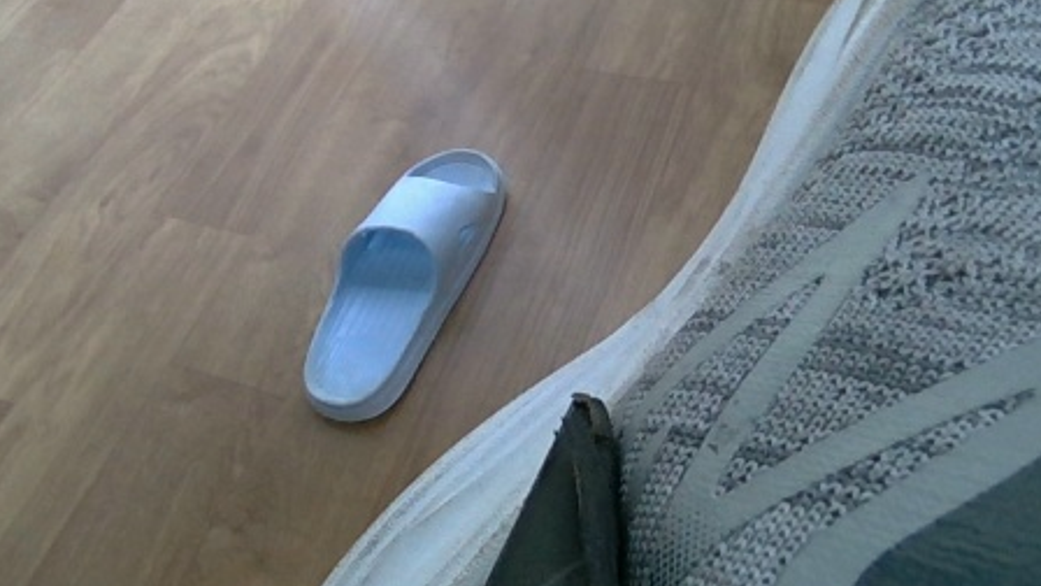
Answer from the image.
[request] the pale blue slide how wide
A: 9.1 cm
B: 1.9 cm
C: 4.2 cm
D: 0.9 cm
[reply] A
